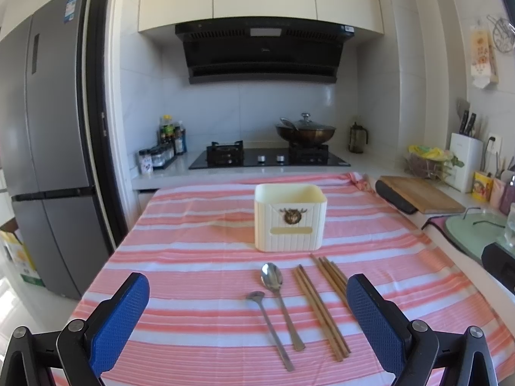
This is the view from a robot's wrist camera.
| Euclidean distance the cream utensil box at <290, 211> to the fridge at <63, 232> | 1197 millimeters |
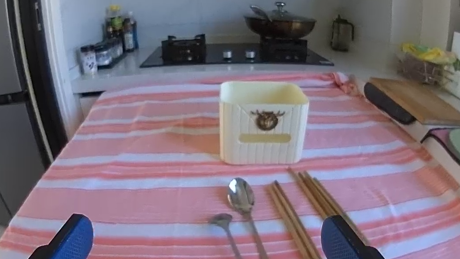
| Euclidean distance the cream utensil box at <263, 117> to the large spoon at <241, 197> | 141 millimeters |
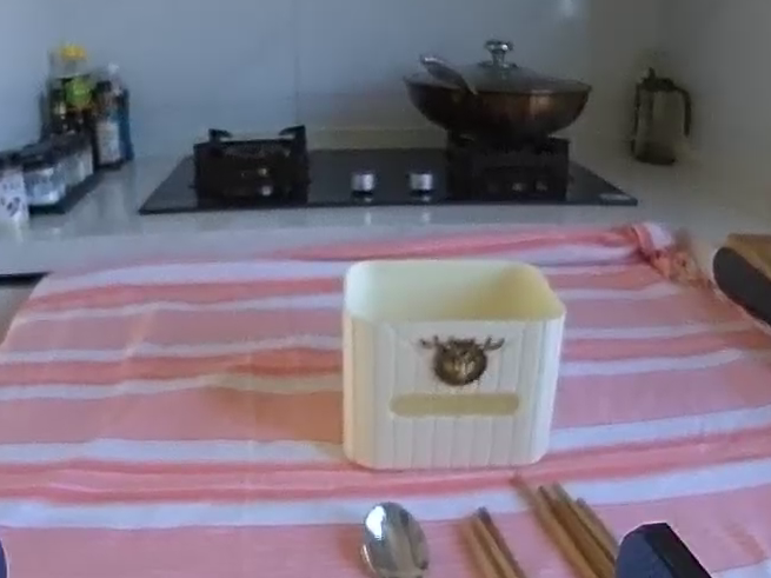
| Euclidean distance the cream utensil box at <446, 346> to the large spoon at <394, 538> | 137 millimeters |
